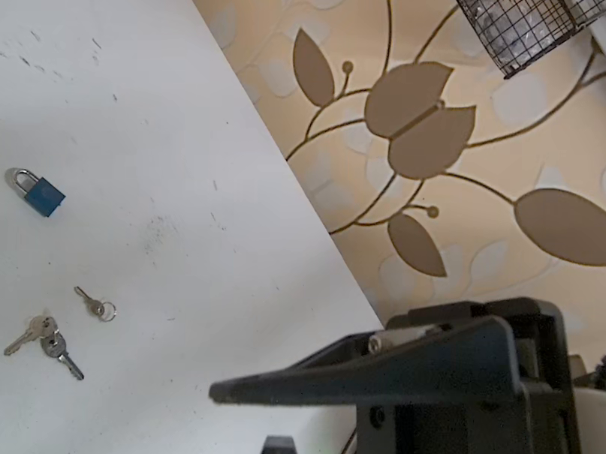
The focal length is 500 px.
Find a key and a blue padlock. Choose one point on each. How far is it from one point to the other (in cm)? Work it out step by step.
Key: pixel (53, 344), depth ≈ 37.9 cm
Blue padlock: pixel (43, 196), depth ≈ 41.8 cm
Offset across the image ≈ 10.9 cm
Depth offset = 41.8 − 37.9 = 3.9 cm
Straight-line distance = √(offset across the image² + depth offset²) = √(10.9² + 3.9²) = 11.6 cm
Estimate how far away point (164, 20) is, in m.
0.669
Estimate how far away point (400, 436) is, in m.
0.167
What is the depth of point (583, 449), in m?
0.140
